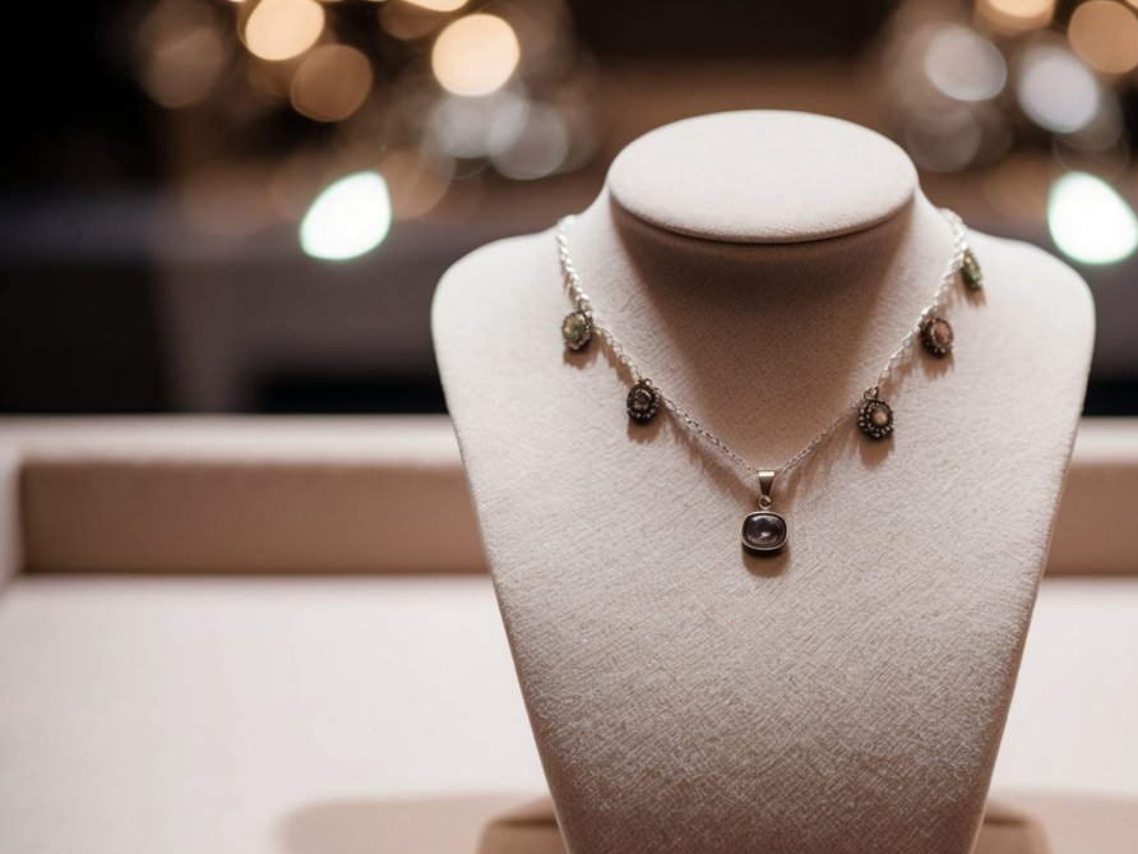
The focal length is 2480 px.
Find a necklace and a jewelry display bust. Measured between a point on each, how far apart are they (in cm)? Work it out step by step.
Necklace: pixel (861, 409), depth ~ 67.3 cm
Jewelry display bust: pixel (799, 638), depth ~ 65.0 cm
Difference in the image plane ~ 6.3 cm
Depth difference = 67.3 - 65.0 = 2.3 cm
Total distance = sqrt(difference in the image plane**2 + depth difference**2) = sqrt(6.3**2 + 2.3**2) = 6.7 cm
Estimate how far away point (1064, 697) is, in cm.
84.4
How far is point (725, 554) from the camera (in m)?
0.660
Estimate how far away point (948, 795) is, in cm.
64.0
